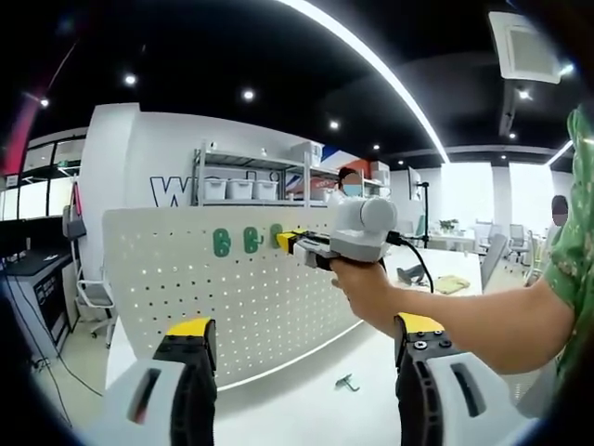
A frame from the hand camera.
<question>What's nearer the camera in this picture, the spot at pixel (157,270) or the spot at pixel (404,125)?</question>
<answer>The spot at pixel (157,270).</answer>
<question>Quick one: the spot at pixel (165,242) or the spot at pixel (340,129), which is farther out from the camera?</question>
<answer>The spot at pixel (340,129).</answer>
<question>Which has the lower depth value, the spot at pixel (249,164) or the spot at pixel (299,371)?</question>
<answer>The spot at pixel (299,371).</answer>
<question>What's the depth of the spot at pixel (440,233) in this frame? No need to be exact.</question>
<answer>10 ft.</answer>
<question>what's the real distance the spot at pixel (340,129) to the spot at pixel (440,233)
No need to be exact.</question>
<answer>9 ft.</answer>
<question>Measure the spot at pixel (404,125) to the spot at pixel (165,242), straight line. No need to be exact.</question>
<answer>14 ft.</answer>
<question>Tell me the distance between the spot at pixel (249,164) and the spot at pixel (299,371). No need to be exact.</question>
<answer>9 ft.</answer>
